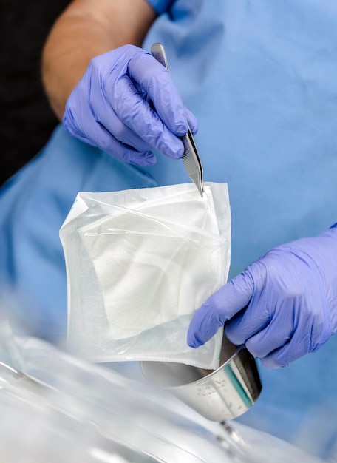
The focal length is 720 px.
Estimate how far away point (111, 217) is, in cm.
56.2
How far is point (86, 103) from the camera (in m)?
0.66
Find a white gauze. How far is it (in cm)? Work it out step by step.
Location: (154, 260)
Endpoints: (106, 315), (210, 191)
Apparent size = √((210 - 106)² + (315 - 191)²) = 162 px
True size ≈ 12.6 cm
Depth = focal length × true size / apparent size = 720 × 12.6 / 162 = 56.0 cm
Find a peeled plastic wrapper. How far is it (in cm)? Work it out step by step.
Location: (144, 271)
Endpoints: (106, 360), (182, 184)
Apparent size = √((182 - 106)² + (360 - 184)²) = 192 px
True size ≈ 15.0 cm
Depth = focal length × true size / apparent size = 720 × 15.0 / 192 = 56.2 cm
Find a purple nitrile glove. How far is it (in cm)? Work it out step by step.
Location: (128, 107)
Endpoints: (80, 80), (182, 144)
Apparent size = √((182 - 80)² + (144 - 80)²) = 120 px
True size ≈ 10.5 cm
Depth = focal length × true size / apparent size = 720 × 10.5 / 120 = 63.0 cm
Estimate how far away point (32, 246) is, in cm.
72.2
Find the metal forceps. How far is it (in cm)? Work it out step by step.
Location: (186, 139)
Endpoints: (157, 43), (201, 195)
Apparent size = √((201 - 157)² + (195 - 43)²) = 158 px
True size ≈ 12.6 cm
Depth = focal length × true size / apparent size = 720 × 12.6 / 158 = 57.4 cm
